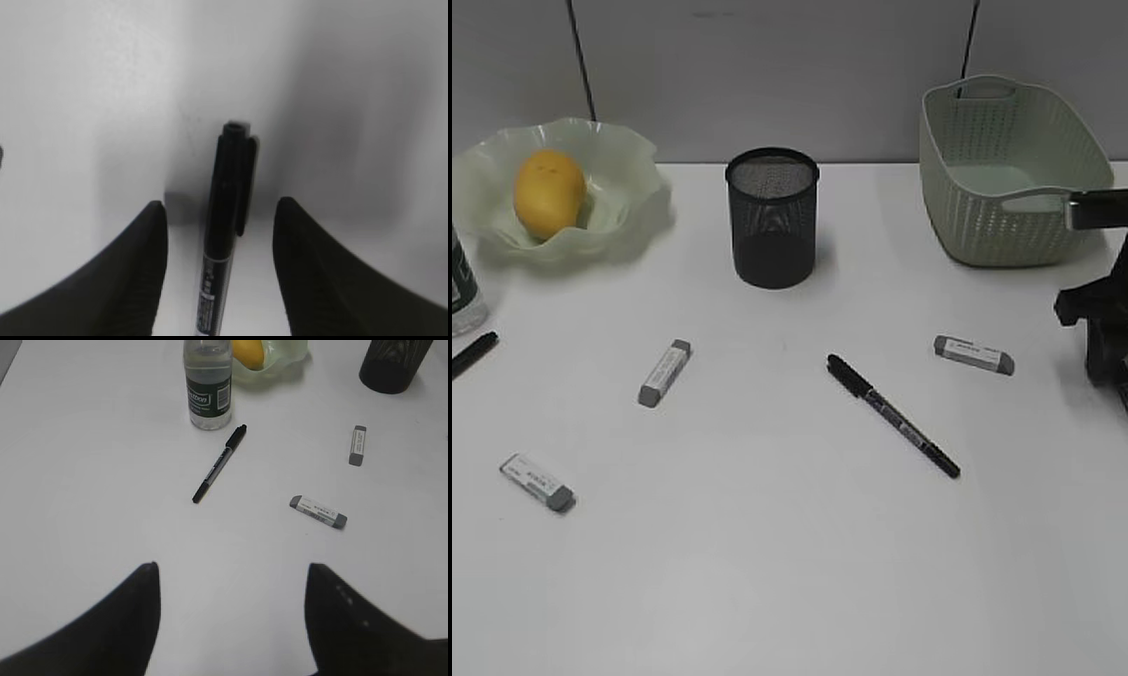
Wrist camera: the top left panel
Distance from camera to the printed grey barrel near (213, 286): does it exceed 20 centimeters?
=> no
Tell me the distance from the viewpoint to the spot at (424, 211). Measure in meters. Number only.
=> 0.124
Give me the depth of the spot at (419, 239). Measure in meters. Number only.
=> 0.129
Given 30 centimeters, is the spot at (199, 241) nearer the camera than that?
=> yes
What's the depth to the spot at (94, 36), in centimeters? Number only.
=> 10.2
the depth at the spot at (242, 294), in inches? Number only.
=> 5.5
